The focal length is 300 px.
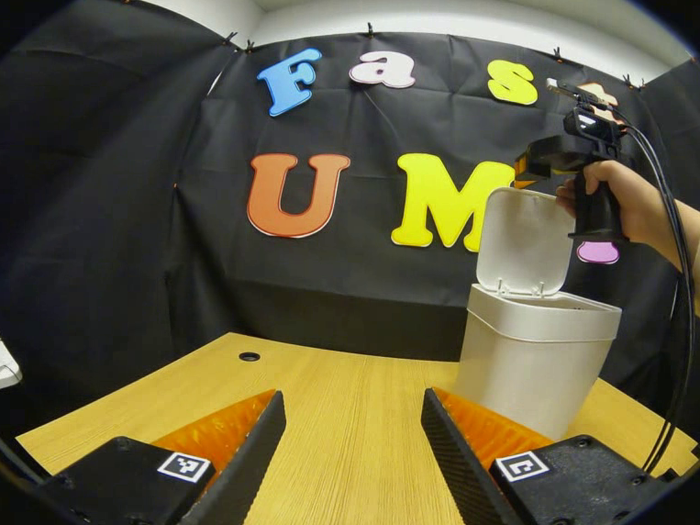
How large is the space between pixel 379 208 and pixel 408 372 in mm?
459

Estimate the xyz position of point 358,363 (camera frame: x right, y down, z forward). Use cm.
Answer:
(1.8, 26.0, 63.4)

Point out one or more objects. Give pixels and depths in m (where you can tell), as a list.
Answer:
- cable [689, 308]
- white desktop bin [532, 357]: 0.252 m
- wooden table [325, 416]: 0.406 m

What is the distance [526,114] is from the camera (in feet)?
2.335

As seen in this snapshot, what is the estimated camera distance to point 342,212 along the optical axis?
748 mm

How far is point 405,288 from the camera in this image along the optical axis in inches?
27.28

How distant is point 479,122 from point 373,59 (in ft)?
1.413

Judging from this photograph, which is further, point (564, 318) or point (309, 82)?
point (309, 82)

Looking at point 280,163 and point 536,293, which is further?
point 280,163

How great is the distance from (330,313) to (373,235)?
0.809ft

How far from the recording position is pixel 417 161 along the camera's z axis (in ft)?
2.418

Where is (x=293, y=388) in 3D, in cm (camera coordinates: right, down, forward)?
(-10.7, 26.2, 48.7)

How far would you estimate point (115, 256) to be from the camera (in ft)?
1.926

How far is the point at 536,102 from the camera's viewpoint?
707 millimetres

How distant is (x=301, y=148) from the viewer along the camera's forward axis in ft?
2.535

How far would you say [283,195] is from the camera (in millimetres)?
766

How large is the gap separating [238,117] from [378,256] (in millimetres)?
675

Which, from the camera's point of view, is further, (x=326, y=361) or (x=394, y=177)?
(x=394, y=177)
